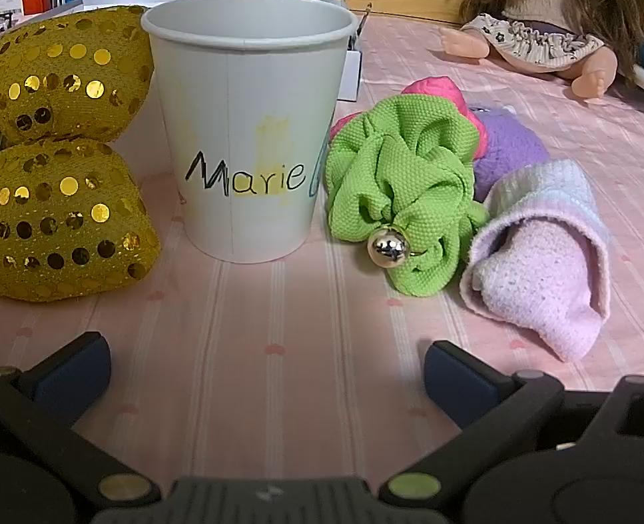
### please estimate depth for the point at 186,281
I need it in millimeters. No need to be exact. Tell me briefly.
Depth: 181 millimeters.

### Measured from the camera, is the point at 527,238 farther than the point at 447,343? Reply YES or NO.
YES

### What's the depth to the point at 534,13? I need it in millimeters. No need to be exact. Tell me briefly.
Roughly 430 millimeters from the viewpoint.

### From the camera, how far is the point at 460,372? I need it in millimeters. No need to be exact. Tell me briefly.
I'd say 117 millimeters.

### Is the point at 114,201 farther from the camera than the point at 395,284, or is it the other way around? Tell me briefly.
My answer is the point at 395,284.

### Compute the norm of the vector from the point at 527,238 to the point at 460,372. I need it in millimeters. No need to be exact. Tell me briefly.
About 66 millimeters.

